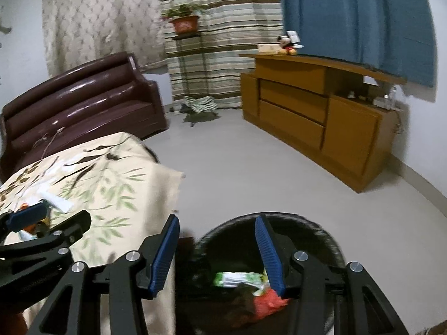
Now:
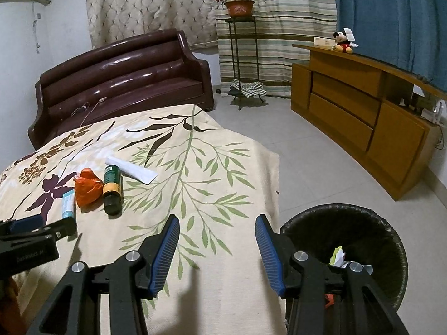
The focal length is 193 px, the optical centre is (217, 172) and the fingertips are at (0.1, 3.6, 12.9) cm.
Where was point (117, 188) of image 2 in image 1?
[44, 218]
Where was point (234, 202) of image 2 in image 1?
[116, 224]
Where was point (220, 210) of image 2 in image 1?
[104, 232]
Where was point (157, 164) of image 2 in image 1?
[75, 195]
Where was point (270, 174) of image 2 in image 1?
[165, 194]
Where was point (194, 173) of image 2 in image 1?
[97, 201]
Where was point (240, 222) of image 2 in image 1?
[117, 241]
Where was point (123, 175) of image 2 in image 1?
[51, 207]
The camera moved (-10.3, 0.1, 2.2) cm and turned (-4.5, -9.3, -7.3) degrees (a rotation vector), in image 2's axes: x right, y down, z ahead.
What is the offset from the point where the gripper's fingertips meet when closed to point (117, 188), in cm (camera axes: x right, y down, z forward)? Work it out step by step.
In image 1: (44, 218)
Lens distortion: too large to triangulate
Estimated depth ≈ 20.3 cm
Right of the camera ≈ -11.8 cm
Down from the camera ≈ 1.9 cm
From the fingertips = (right, down, depth) - fingertips = (-11.8, 1.9, 20.3) - (0.1, 3.6, 12.9) = (-11.9, -1.7, 7.4) cm
Between the fingers? no
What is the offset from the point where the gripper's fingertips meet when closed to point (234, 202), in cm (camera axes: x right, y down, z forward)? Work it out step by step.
In image 1: (116, 224)
Lens distortion: too large to triangulate
Estimated depth ≈ 18.6 cm
Right of the camera = (x - centre x) × depth / focal length = (234 - 217) × 18.6 / 193 = 1.6 cm
Down from the camera = (y - centre y) × depth / focal length = (202 - 172) × 18.6 / 193 = 2.9 cm
From the fingertips = (right, down, depth) - fingertips = (1.6, 2.9, 18.6) - (0.1, 3.6, 12.9) = (1.5, -0.7, 5.7) cm
Between the fingers? no
